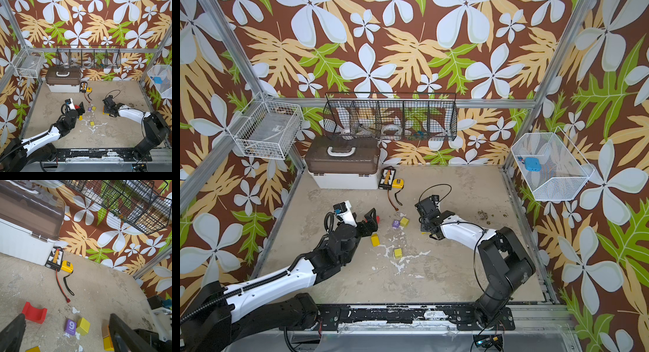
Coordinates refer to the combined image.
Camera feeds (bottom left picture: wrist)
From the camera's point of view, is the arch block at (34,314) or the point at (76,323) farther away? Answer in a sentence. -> Ranking the point at (76,323) and the arch block at (34,314) by depth, the farther comes out as the point at (76,323).
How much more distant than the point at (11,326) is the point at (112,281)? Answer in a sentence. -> Measured from the camera, the point at (112,281) sits behind the point at (11,326) by 55cm.
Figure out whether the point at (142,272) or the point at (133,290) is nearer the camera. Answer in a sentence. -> Looking at the point at (133,290) and the point at (142,272), the camera sits closer to the point at (133,290).
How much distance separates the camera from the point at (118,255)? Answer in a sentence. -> In this image, the depth of the point at (118,255) is roughly 71cm.
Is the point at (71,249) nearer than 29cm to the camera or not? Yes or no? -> No.
